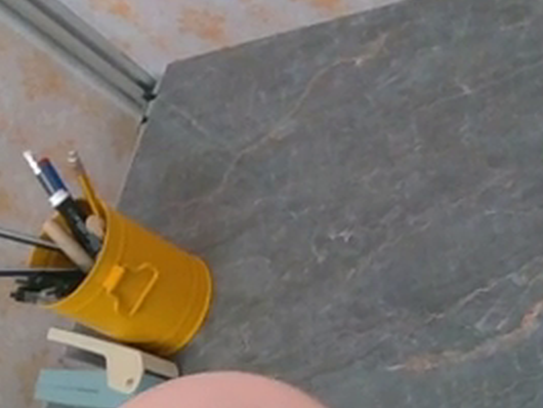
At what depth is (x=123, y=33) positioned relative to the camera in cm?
85.0

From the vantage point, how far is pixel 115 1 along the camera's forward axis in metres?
0.801

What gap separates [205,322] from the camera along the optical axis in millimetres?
646

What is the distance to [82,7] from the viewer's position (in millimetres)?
824

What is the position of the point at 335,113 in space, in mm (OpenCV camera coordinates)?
(53, -73, 666)

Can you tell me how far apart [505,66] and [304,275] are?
20.9 centimetres

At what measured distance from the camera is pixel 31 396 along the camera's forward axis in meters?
0.803

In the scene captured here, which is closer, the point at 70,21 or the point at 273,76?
the point at 273,76

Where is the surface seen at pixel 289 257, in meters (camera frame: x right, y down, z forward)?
(0.015, 0.042, 0.621)

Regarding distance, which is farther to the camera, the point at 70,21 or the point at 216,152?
the point at 70,21

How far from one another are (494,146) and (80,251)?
319mm

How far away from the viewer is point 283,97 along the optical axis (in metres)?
0.719

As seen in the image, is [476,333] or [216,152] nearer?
[476,333]

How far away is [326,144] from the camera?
0.654 meters

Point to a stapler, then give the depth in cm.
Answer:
(95, 380), 64.4 cm

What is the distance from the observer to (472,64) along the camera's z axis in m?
0.595

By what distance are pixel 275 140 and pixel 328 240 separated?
133 mm

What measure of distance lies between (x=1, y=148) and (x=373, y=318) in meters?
0.447
